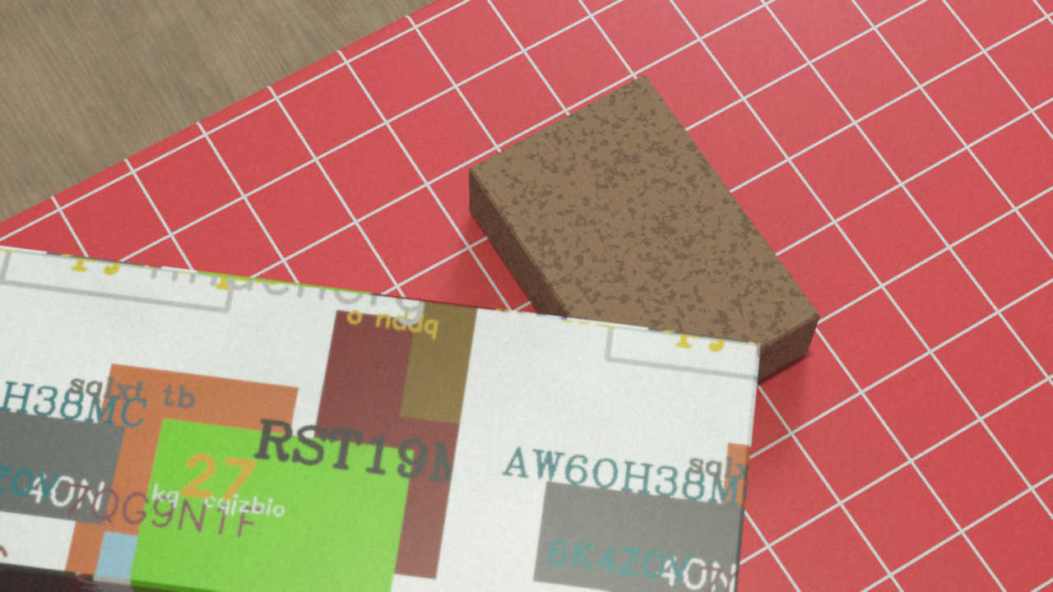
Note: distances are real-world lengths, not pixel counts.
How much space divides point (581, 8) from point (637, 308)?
0.397 ft

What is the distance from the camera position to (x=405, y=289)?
645mm

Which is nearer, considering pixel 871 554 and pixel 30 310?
pixel 30 310

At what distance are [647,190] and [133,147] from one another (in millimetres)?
1068

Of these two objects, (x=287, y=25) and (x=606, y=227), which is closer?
(x=606, y=227)

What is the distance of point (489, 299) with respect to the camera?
644 mm

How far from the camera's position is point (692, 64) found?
0.678m

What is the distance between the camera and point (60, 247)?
64.9 cm

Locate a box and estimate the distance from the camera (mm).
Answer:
[637, 230], 622 mm

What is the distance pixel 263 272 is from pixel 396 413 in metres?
0.264

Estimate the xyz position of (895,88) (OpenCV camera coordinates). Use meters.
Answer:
(0.116, -0.065, 0.675)

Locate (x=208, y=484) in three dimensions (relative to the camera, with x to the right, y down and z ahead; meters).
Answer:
(-0.057, 0.034, 0.384)

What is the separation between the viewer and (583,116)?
637 mm

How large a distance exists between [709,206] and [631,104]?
0.040 metres

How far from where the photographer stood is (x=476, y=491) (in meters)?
0.384

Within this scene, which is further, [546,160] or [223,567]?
[546,160]

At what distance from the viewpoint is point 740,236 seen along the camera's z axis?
2.040 feet

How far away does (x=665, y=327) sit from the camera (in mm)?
610
